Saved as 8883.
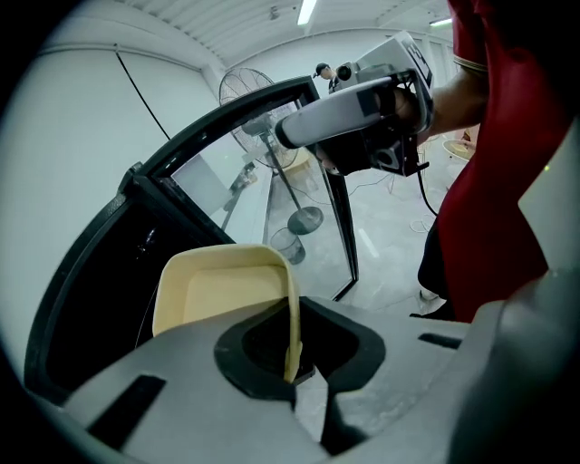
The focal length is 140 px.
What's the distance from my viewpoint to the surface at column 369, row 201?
133.2 centimeters
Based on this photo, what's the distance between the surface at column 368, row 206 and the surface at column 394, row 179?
55.9 centimeters
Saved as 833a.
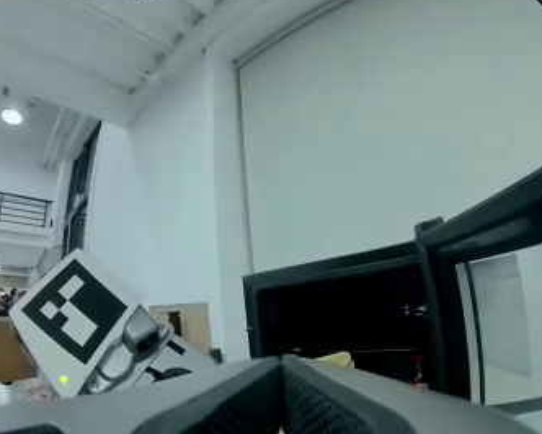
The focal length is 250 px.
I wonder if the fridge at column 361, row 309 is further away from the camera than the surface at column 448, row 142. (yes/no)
No
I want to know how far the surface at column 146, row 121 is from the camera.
211.8 centimeters
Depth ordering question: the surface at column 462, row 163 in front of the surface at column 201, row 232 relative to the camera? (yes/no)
Yes
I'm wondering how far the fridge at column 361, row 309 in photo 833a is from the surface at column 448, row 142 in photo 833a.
83.4 centimeters
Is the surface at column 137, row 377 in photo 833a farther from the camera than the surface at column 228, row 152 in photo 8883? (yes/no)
No
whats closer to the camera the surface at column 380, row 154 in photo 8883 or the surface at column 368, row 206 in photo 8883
The surface at column 380, row 154 in photo 8883
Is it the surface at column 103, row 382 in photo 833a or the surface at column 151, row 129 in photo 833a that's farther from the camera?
The surface at column 151, row 129 in photo 833a
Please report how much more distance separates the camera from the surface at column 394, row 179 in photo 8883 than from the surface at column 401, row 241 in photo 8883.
41.8 centimeters
